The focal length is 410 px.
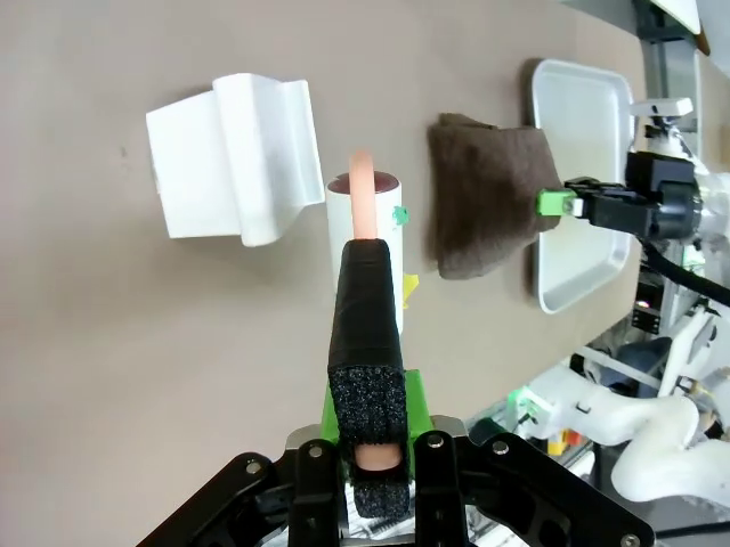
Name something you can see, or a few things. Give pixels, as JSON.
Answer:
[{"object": "roller", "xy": [363, 210]}]

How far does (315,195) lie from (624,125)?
60.9 centimetres

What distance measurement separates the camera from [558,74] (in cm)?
48.2

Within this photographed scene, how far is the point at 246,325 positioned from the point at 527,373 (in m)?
0.474

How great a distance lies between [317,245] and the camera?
37.8cm

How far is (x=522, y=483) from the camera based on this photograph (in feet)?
0.297

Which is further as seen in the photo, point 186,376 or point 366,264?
point 186,376

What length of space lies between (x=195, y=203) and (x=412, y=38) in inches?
10.67

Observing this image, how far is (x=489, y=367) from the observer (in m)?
0.577

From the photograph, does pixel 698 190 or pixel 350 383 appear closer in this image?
pixel 350 383

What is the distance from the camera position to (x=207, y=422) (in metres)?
0.367

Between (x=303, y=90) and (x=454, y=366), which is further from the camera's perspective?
(x=454, y=366)

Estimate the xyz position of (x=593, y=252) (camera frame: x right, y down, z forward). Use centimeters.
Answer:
(38.8, -7.5, 65.2)

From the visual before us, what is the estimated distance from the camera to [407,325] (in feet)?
1.524

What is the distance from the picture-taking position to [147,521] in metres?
0.357

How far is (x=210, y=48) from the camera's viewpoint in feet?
0.896

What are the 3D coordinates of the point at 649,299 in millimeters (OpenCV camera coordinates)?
(1404, 22, 1771)

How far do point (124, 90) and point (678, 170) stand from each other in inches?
18.75
